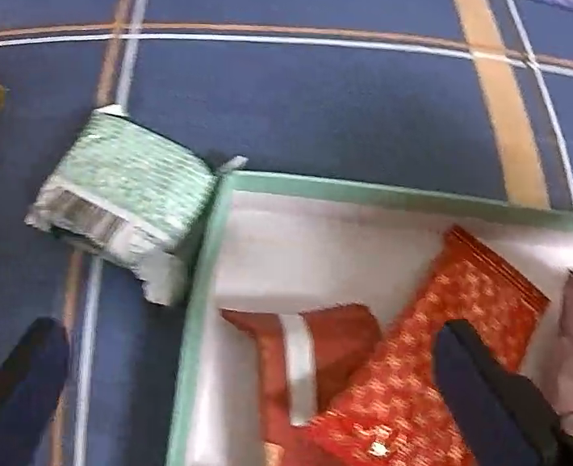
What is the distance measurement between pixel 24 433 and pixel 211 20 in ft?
0.760

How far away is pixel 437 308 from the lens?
0.183 metres

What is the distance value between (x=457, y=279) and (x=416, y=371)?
47 mm

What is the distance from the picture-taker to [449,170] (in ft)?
0.768

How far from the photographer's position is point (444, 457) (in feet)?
0.490

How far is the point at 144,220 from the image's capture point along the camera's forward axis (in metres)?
0.178

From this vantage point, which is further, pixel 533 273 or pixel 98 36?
pixel 98 36

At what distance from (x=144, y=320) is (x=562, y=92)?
10.63 inches

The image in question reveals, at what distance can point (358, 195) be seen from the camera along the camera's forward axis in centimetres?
19.6

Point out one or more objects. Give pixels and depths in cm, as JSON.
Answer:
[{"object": "orange-red patterned pack", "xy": [420, 394], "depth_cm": 16.2}, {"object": "pale green pack", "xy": [130, 191], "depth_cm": 18.1}, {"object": "dark red pack", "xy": [298, 361], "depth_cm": 16.8}]

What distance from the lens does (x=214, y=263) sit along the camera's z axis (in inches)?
7.14

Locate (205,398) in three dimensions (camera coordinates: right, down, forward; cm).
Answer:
(-3.0, 6.4, 18.1)

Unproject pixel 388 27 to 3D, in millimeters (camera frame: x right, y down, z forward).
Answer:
(61, -117, 264)

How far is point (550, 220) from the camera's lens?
204 millimetres

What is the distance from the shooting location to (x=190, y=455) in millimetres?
172

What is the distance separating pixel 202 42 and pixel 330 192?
11.5cm

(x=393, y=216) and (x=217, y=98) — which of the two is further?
(x=217, y=98)

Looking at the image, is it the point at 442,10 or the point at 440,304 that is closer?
the point at 440,304
